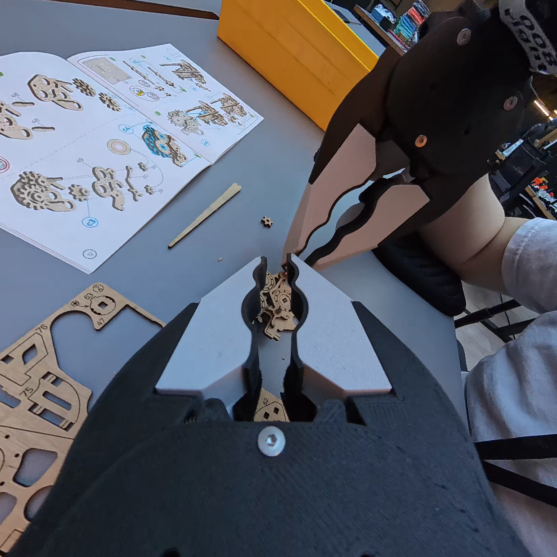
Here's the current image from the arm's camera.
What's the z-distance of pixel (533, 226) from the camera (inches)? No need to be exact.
About 11 inches.

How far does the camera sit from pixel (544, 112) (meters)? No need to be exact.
Approximately 3.13 meters.

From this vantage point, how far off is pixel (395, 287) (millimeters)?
It's about 294 millimeters away.

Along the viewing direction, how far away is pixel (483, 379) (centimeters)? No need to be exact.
It's 28 centimeters away.

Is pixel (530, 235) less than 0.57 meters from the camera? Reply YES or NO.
YES

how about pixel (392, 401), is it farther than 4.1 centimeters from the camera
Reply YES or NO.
YES

